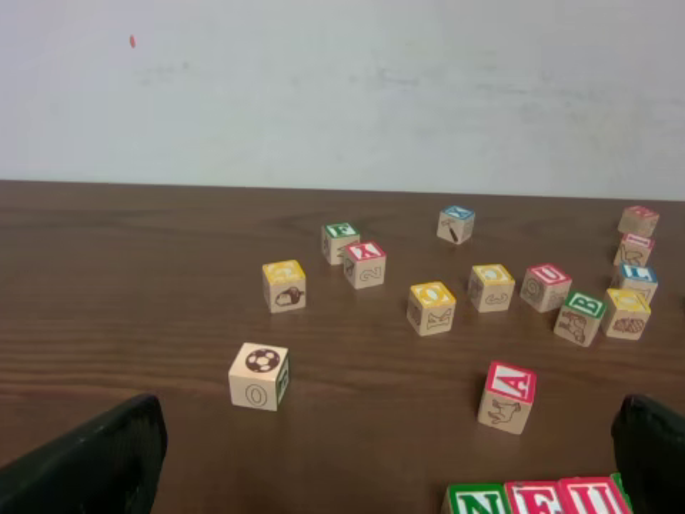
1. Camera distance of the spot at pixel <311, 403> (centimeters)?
Measured from the camera, the spot at pixel <311, 403> is 31.3cm away.
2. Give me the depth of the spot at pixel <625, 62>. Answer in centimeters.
The estimated depth of the spot at pixel <625, 62> from the camera is 54.8cm.
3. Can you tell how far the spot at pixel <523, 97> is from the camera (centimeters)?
The distance between the lens and the spot at pixel <523, 97> is 57.0cm.
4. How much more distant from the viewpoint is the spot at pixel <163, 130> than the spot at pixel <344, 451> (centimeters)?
The depth of the spot at pixel <163, 130> minus the depth of the spot at pixel <344, 451> comes out to 30.9cm.
